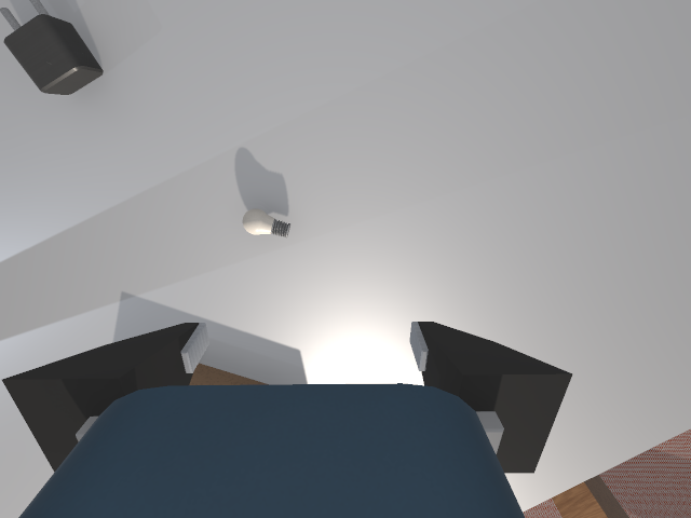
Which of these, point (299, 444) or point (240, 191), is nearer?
point (299, 444)

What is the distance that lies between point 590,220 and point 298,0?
0.256 m

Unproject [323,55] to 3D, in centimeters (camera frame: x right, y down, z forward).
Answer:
(-1.4, -12.9, 20.3)

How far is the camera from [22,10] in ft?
0.633

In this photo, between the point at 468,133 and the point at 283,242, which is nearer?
the point at 468,133

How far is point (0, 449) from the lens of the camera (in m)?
0.347

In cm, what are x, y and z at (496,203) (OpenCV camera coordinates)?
(11.3, -4.2, 24.2)

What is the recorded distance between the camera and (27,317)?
0.280 metres

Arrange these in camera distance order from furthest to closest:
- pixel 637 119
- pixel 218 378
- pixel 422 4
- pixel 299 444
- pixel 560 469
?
1. pixel 560 469
2. pixel 218 378
3. pixel 637 119
4. pixel 422 4
5. pixel 299 444

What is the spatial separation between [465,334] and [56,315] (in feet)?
1.112

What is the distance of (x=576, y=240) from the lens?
254 millimetres

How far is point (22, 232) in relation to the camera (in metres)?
0.249

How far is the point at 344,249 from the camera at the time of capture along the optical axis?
0.840ft

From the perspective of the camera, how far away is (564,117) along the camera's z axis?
21.8 centimetres

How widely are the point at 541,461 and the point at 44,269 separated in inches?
20.53

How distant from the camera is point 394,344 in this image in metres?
0.294

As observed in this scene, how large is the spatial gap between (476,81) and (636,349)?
0.934 feet
